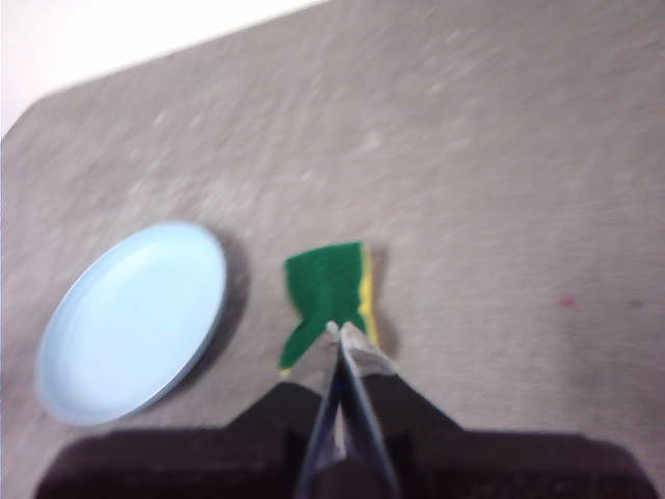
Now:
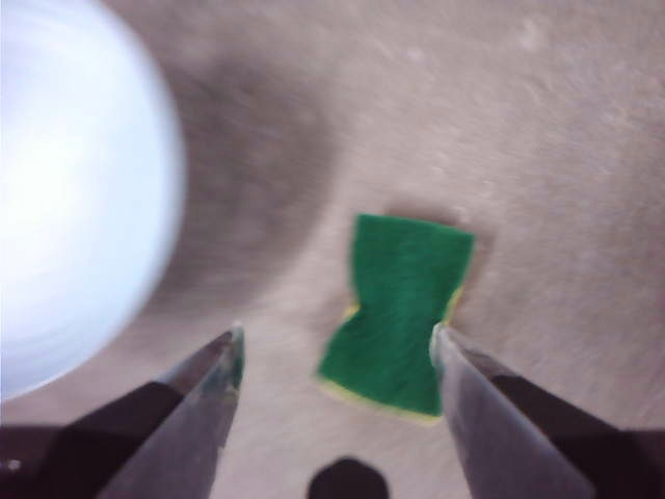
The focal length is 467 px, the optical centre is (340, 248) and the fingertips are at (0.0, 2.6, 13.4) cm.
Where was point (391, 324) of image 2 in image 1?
[323, 313]
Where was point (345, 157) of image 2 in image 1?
[277, 245]
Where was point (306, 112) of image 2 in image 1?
[247, 230]
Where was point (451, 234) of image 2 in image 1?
[347, 245]
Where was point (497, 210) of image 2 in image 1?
[382, 236]
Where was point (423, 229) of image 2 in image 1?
[327, 249]
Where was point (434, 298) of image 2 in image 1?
[348, 287]
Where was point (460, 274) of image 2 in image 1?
[361, 267]
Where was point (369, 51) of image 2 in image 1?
[278, 184]
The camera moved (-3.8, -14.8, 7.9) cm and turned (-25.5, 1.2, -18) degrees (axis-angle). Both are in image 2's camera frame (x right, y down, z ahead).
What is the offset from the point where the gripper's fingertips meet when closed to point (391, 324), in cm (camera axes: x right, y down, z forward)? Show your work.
In image 1: (323, 313)
Lens distortion: small
Corrected for the turn = (323, 313) rotated by (25.5, -1.2, 18) degrees = (326, 93)
Parallax in y = 93 - 324 = -231 px
Pixels from centre = 93 - 248 = -155 px
Depth = (focal length * move down - pixels from centre * move ahead) / parallax = (467 * (-14.8) - (-155) * 7.9) / (-231) = (-6911.6 - (-1224.5)) / (-231) = -5687.1 / (-231) = 24.6 cm
Right of the camera = (x - centre x) * depth / focal length = (391 - 340) * 24.6 / 467 = 2.7 cm
Down from the camera = (y - centre y) * depth / focal length = (324 - 248) * 24.6 / 467 = 4.0 cm
Offset = (right, down, depth) - fingertips = (2.7, 4.0, 24.6) - (0.0, 2.6, 13.4) = (2.7, 1.4, 11.2) cm
Would the fingertips close on that exact spot? no
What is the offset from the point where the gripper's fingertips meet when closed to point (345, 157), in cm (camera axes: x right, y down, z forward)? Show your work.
In image 1: (277, 245)
Lens distortion: small
Corrected for the turn = (277, 245) rotated by (25.5, -1.2, 18) degrees = (299, 0)
Parallax in y = 0 - 157 = -157 px
Pixels from centre = 0 - 248 = -248 px
Depth = (focal length * move down - pixels from centre * move ahead) / parallax = (467 * (-14.8) - (-248) * 7.9) / (-157) = (-6911.6 - (-1959.2)) / (-157) = -4952.4 / (-157) = 31.5 cm
Right of the camera = (x - centre x) * depth / focal length = (345 - 340) * 31.5 / 467 = 0.3 cm
Down from the camera = (y - centre y) * depth / focal length = (157 - 248) * 31.5 / 467 = -6.1 cm
Offset = (right, down, depth) - fingertips = (0.3, -6.1, 31.5) - (0.0, 2.6, 13.4) = (0.3, -8.7, 18.1) cm
Would the fingertips close on that exact spot? no
